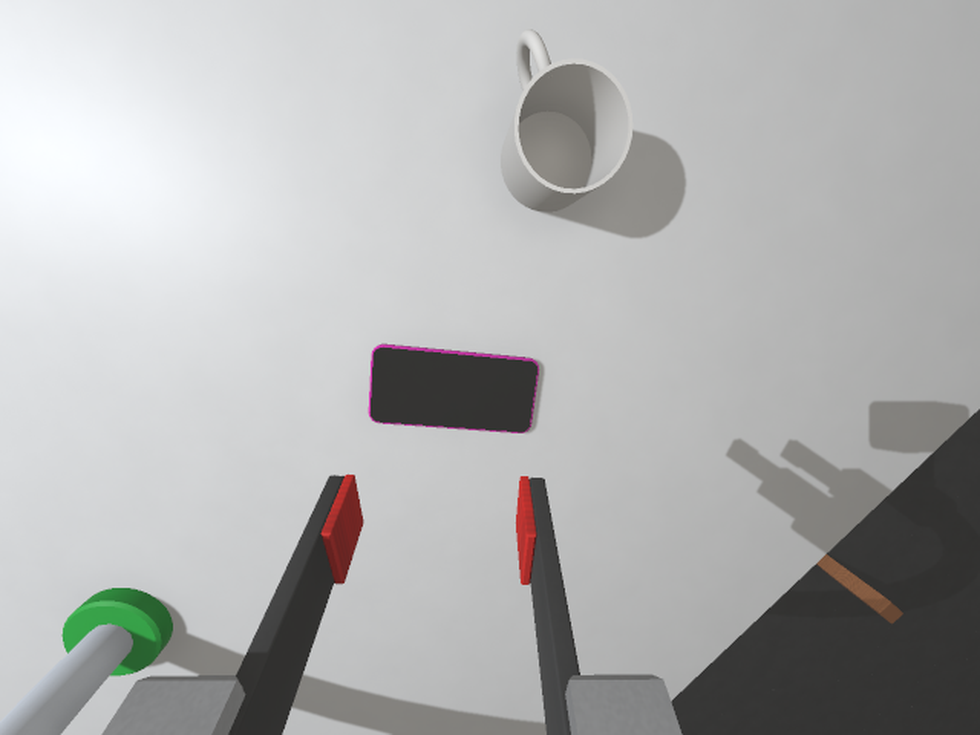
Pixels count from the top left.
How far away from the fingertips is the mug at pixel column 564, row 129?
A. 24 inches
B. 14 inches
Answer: B.
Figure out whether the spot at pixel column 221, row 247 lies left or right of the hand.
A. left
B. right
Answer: A.
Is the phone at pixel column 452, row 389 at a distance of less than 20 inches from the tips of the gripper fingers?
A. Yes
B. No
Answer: A.
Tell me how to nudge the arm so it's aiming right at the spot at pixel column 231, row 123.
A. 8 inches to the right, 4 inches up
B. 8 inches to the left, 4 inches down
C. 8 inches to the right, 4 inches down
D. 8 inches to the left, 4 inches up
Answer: D.
